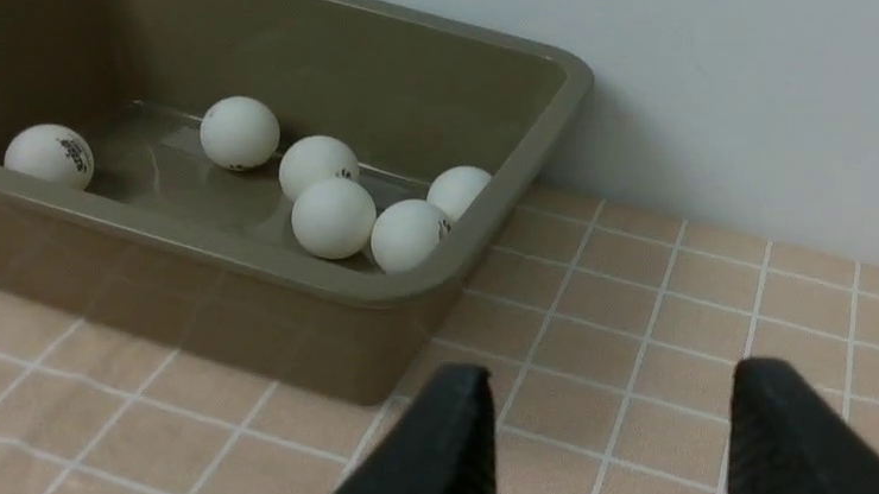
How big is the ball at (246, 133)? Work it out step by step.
Actual size ≈ 4.0 cm
Edges: (200, 133), (279, 133)
Size in pixels = 279 - 200 = 79 px
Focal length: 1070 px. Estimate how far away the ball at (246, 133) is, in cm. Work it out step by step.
Depth = focal length × actual size / size in pixels = 1070 × 4.0 / 79 = 54.2 cm
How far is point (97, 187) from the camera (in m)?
0.560
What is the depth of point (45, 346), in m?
0.466
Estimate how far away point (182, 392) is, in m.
0.453
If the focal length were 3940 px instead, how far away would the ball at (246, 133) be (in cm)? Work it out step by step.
Depth = focal length × actual size / size in pixels = 3940 × 4.0 / 79 = 199.5 cm
